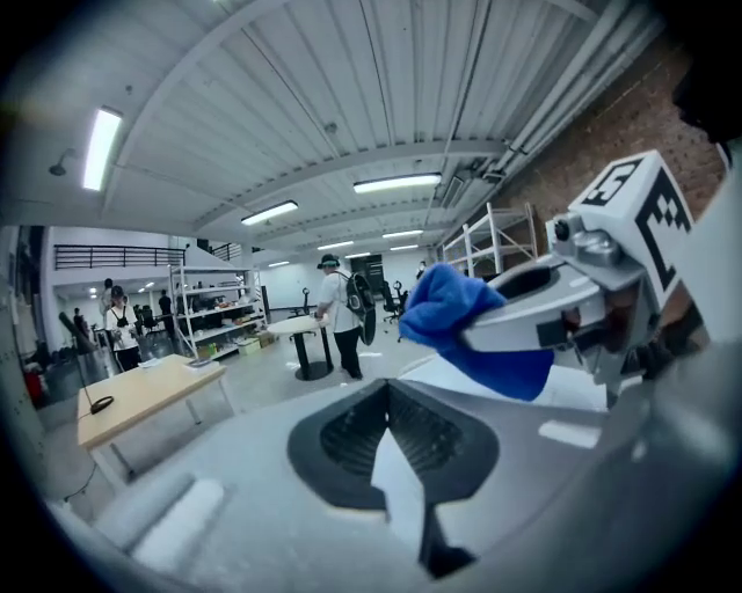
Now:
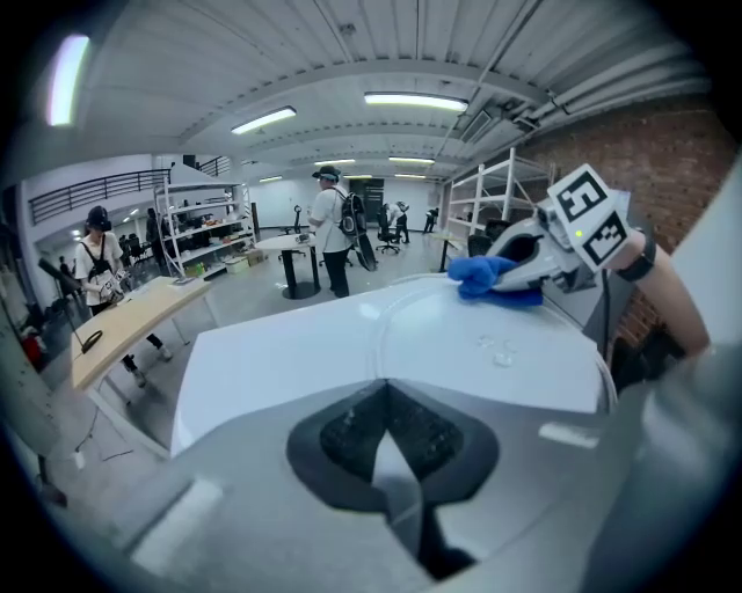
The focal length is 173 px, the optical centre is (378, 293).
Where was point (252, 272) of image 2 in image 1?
[264, 353]
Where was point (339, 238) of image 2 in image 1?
[347, 316]
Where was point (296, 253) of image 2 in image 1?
[306, 333]
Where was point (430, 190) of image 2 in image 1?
[425, 256]
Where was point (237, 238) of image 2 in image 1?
[248, 320]
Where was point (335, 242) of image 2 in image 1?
[344, 321]
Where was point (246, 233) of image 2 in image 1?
[257, 315]
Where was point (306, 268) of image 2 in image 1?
[318, 347]
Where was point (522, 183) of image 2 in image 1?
[505, 231]
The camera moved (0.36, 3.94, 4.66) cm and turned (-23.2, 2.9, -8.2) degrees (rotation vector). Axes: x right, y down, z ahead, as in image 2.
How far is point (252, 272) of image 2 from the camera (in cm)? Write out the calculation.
Same point in image 1: (264, 353)
Lens distortion: too large to triangulate
Depth ≈ 303.2 cm
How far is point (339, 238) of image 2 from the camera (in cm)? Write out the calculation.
Same point in image 1: (347, 316)
Lens distortion: small
Corrected for the turn = (347, 316) rotated by (23.2, -2.9, 8.2) degrees = (339, 239)
Parallax in y = 239 - 238 = 1 px, too small to triangulate
Depth ≈ 177.3 cm
